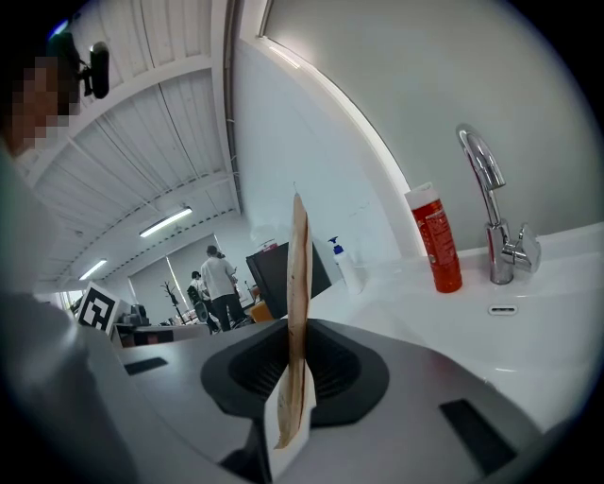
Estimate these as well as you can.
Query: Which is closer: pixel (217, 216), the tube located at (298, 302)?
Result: The tube located at (298, 302) is nearer the lens.
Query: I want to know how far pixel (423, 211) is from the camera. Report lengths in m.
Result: About 0.208 meters from the camera.
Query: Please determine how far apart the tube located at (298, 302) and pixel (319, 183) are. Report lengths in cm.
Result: Roughly 58.8 centimeters.
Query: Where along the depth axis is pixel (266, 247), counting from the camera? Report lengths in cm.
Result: 124.6 centimeters, roughly.
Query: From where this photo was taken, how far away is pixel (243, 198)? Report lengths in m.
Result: 2.693 meters.
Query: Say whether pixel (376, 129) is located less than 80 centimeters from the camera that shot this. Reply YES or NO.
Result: YES.
